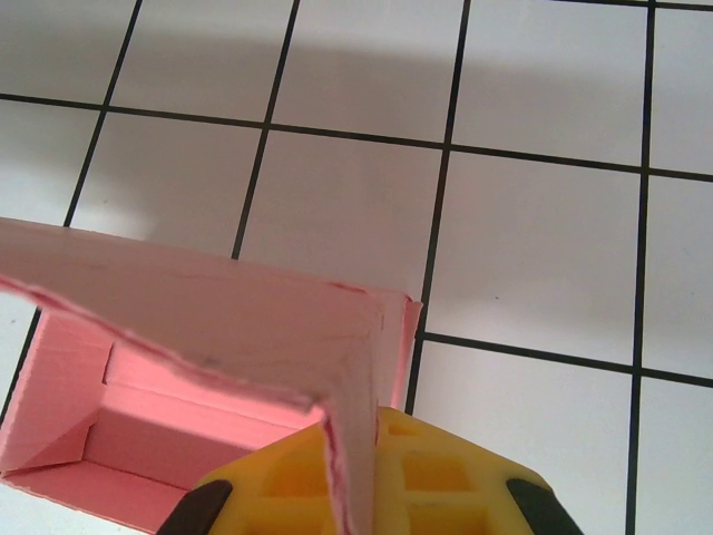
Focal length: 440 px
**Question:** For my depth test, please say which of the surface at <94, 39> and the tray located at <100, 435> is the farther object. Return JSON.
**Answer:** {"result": "surface at <94, 39>"}

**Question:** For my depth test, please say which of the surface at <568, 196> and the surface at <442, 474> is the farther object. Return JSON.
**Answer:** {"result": "surface at <568, 196>"}

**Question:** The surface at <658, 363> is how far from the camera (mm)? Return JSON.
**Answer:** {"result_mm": 200}

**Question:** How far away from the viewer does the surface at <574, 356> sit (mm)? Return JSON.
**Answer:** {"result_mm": 204}

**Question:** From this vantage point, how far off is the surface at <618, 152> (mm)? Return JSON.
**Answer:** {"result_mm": 224}

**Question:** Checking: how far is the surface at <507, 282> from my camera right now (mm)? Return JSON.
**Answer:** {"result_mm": 214}

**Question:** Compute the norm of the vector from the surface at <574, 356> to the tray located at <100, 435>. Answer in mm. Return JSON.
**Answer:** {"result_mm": 231}

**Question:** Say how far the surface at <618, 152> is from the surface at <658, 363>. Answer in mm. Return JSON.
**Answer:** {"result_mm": 107}

